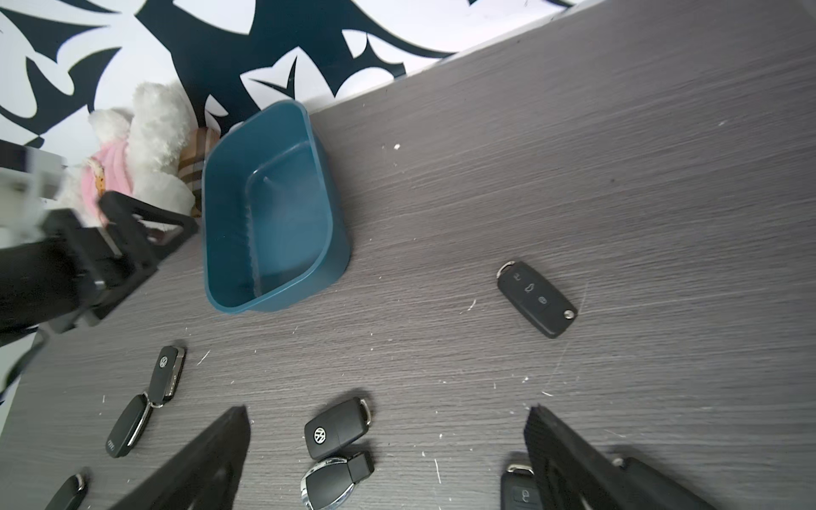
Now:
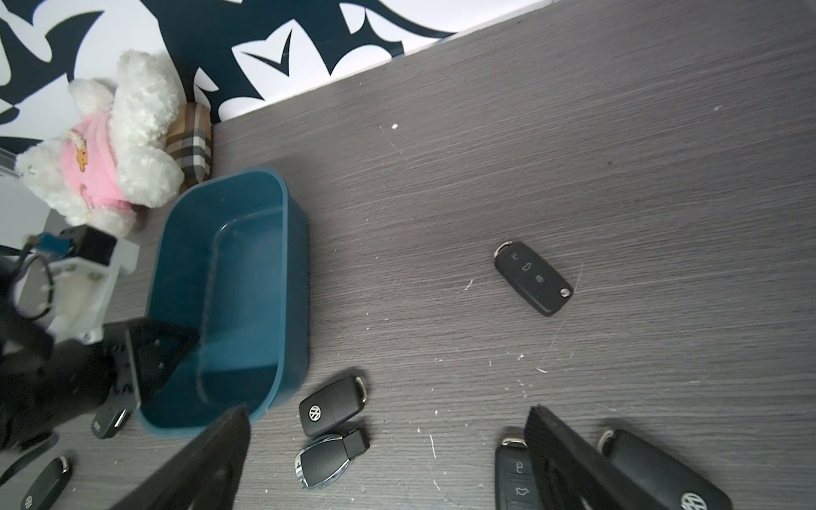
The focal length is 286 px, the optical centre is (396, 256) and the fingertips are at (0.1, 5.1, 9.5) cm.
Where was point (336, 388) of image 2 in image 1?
[340, 410]
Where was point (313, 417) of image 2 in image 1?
[318, 439]
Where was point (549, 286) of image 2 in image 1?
[552, 307]
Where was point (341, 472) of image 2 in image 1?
[345, 496]
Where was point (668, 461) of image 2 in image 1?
[681, 491]
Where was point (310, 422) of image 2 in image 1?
[315, 444]
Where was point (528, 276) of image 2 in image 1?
[531, 297]
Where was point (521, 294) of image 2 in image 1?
[524, 315]
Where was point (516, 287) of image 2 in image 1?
[519, 308]
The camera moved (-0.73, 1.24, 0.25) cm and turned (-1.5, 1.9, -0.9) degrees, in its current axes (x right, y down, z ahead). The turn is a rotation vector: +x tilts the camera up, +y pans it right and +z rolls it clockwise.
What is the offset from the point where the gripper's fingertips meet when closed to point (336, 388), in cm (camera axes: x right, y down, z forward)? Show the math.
Same point in image 1: (340, 410)
Lens distortion: small, but non-square pixels can throw off triangulation
Depth ≈ 27.5 cm
Right of the camera ≈ -5.8 cm
Down from the camera ≈ 11.8 cm
From the fingertips = (right, down, depth) - fingertips = (-5.8, 11.8, 27.5) - (0.1, 5.1, 9.5) = (-5.9, 6.7, 18.0) cm
Between the fingers? no
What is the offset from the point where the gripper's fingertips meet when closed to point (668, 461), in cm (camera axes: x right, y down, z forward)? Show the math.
Same point in image 1: (681, 491)
Lens distortion: small, but non-square pixels can throw off triangulation
Depth ≈ 19.2 cm
Right of the camera ≈ 18.3 cm
Down from the camera ≈ 12.9 cm
From the fingertips = (right, down, depth) - fingertips = (18.3, 12.9, 19.2) - (0.1, 5.1, 9.5) = (18.2, 7.8, 9.7) cm
Between the fingers? no
